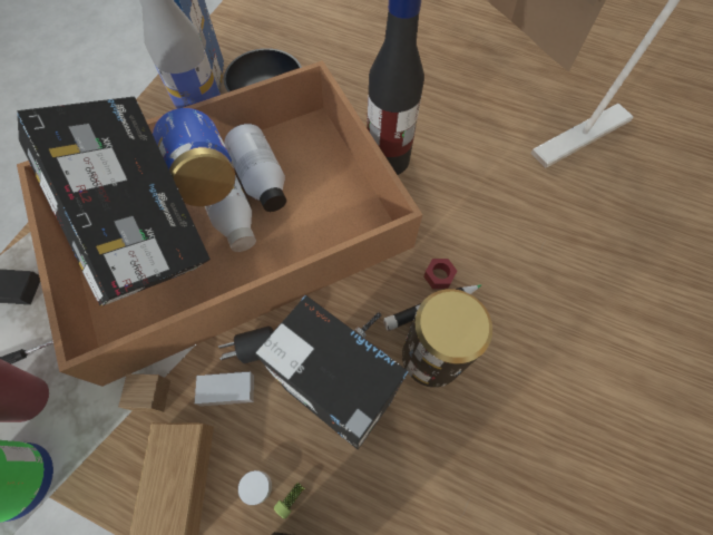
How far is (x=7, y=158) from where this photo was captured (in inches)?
52.95

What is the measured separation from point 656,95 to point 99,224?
0.751 m

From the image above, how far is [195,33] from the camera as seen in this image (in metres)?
0.490

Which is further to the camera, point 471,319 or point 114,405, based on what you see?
point 114,405

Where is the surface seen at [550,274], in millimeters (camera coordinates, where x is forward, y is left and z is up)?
(524, -233, -9)

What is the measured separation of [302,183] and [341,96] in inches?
4.66

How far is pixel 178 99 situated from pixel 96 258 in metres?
0.258

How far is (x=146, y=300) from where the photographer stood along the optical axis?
19.84 inches

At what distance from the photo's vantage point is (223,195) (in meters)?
0.470

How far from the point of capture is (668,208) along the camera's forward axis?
56.4cm

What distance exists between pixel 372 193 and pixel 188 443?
35.2 centimetres

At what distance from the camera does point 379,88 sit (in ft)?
1.507

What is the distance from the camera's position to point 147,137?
419mm

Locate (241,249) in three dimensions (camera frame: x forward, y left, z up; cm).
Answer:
(51.4, 13.5, 2.2)

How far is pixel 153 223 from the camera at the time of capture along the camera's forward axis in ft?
1.335

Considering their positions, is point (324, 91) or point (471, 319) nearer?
point (471, 319)

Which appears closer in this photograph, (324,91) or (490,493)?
(490,493)
